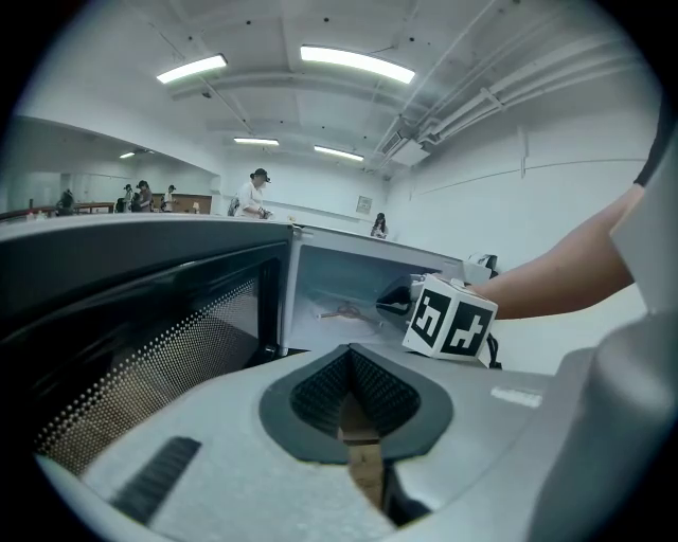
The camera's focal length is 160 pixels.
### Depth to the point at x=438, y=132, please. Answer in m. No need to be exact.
Around 1.81 metres.

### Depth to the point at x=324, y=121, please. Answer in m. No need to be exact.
Around 2.85 metres.

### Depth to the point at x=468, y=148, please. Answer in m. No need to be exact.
Around 1.76 metres.

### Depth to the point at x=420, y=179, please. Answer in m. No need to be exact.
Around 3.11 metres.

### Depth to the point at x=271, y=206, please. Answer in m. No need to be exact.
Around 4.48 metres.

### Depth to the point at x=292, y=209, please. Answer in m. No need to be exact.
Around 4.60 metres.

